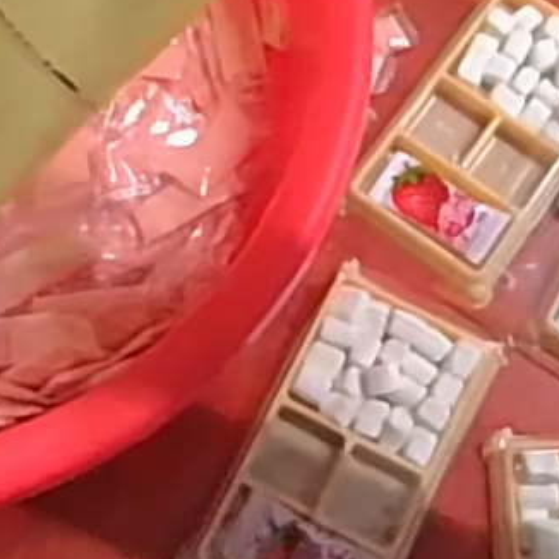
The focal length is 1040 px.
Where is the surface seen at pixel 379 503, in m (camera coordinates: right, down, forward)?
(0.040, 0.087, 0.418)

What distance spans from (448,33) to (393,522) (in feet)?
0.701

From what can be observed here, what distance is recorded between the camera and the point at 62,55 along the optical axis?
0.210 m

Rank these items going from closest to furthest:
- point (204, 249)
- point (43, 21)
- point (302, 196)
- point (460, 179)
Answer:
point (43, 21)
point (302, 196)
point (204, 249)
point (460, 179)

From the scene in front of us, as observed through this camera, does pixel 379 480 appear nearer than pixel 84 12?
No

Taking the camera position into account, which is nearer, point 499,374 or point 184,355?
point 184,355

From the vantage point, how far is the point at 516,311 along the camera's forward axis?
1.427 ft

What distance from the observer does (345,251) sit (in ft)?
1.441

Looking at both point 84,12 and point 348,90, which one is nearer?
point 84,12

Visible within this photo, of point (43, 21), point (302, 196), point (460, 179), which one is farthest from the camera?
point (460, 179)

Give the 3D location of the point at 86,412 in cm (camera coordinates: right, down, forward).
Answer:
(-5.9, 4.0, 32.5)

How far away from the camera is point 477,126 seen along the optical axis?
17.74 inches

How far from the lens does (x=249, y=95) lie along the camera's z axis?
1.348 feet

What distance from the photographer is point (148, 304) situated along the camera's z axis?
1.276 ft

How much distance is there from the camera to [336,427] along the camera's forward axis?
0.420 meters

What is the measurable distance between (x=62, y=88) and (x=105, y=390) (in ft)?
0.427

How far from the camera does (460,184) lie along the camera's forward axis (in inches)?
17.46

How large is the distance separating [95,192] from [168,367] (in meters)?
0.093

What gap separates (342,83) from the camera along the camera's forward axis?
0.338 meters

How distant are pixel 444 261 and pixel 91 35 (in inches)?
9.92

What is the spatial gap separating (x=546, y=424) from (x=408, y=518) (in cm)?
6.9

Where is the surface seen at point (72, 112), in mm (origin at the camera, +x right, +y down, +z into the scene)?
(-47, -38, 234)

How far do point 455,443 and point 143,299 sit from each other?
0.135 meters
